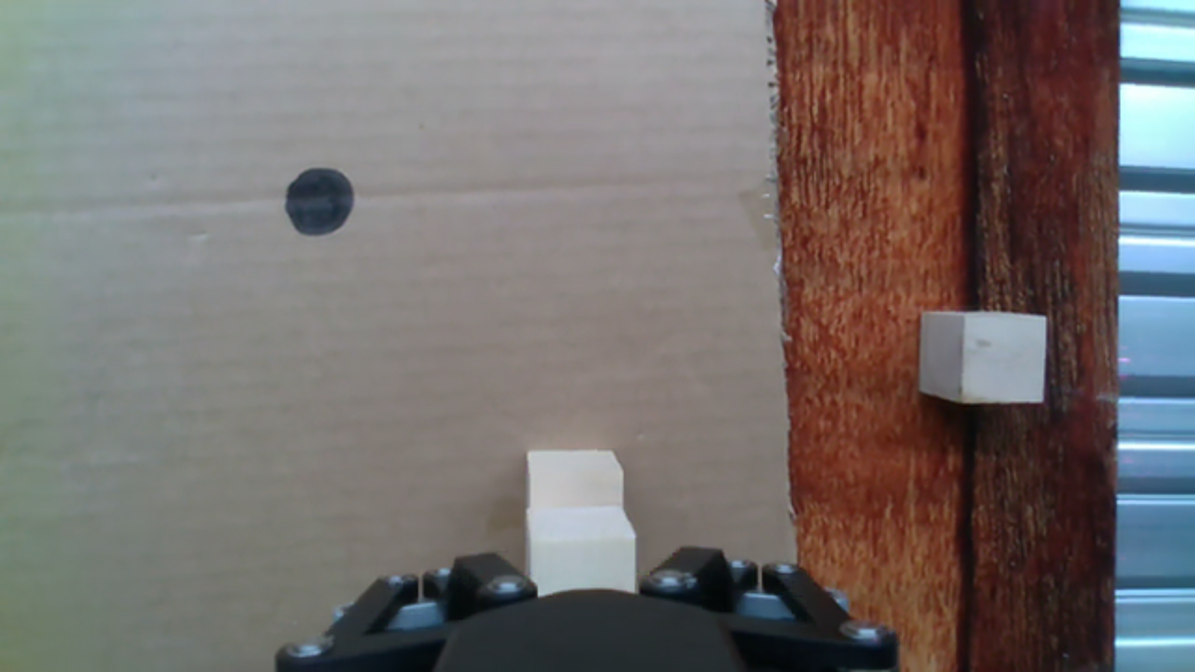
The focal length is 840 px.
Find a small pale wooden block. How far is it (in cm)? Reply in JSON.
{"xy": [574, 476], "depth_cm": 26.4}
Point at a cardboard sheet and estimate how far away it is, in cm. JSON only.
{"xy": [284, 392], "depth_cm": 28.0}
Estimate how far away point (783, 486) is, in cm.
30.7
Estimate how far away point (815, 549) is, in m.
0.315
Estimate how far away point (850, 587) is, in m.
0.318
